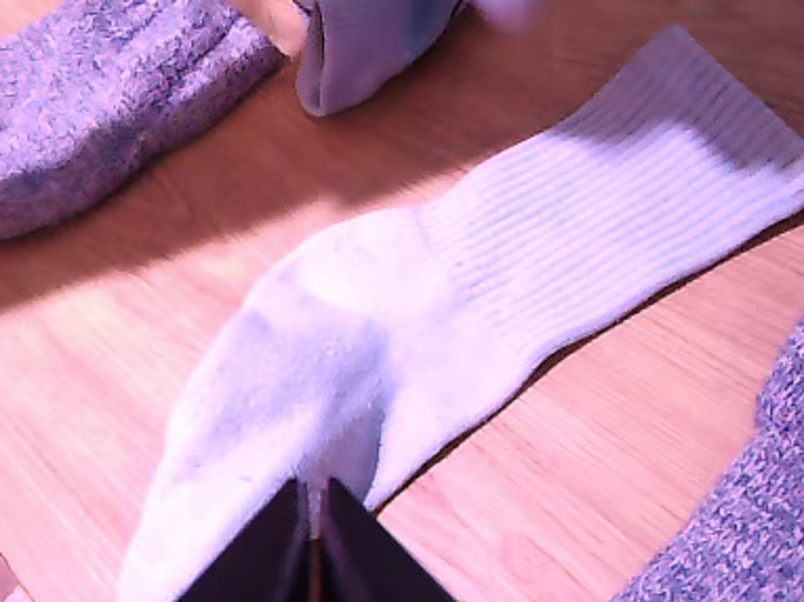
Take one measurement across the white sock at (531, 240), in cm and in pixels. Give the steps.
True span: about 20.2 cm
Endpoints: (143, 513), (744, 91)
Span in pixels = sqrt((744 - 143)^2 + (513 - 91)^2) = 734 px
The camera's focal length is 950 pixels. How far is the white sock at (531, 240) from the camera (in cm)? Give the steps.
Depth = focal length * true span / span in pixels = 950 * 20.2 / 734 = 26.1 cm
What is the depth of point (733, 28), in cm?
29.7
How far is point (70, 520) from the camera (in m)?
0.279
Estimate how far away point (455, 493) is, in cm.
24.8
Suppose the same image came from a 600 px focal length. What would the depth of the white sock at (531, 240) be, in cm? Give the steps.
Depth = focal length * true span / span in pixels = 600 * 20.2 / 734 = 16.5 cm
